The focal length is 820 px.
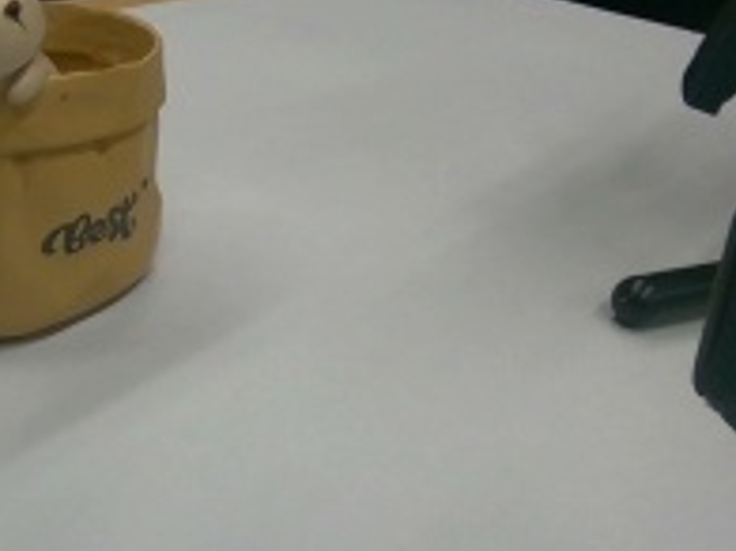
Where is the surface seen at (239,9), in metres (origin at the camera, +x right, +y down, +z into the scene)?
(-0.088, -0.182, 0.548)

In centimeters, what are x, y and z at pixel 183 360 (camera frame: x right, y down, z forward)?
(-5.2, 2.4, 22.4)

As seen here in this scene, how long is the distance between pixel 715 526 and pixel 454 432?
6.2 cm

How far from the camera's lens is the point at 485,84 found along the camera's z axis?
0.47 m

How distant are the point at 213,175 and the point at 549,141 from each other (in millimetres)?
171

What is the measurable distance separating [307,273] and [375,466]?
8.7cm

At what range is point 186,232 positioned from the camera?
0.28 meters

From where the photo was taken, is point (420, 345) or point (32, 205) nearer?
point (32, 205)

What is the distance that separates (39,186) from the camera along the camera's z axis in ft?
0.65

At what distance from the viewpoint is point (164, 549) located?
171 millimetres

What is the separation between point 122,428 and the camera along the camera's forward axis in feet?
0.65

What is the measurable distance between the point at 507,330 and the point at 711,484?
7.1cm

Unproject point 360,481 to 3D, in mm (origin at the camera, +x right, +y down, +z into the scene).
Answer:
(-3, 49, 198)

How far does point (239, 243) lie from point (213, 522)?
0.406ft

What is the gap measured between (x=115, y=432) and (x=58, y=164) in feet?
0.23

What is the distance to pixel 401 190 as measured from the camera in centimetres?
33.8

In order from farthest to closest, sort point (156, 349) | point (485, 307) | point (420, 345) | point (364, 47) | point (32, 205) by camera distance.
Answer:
point (364, 47)
point (485, 307)
point (420, 345)
point (156, 349)
point (32, 205)

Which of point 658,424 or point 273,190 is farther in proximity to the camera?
point 273,190

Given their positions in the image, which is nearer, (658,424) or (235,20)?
(658,424)

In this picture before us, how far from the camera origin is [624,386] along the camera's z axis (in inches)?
9.84

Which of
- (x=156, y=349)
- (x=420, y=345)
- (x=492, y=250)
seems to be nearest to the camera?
(x=156, y=349)

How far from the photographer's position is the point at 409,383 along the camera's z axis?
23.3cm

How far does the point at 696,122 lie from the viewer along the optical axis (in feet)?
1.53
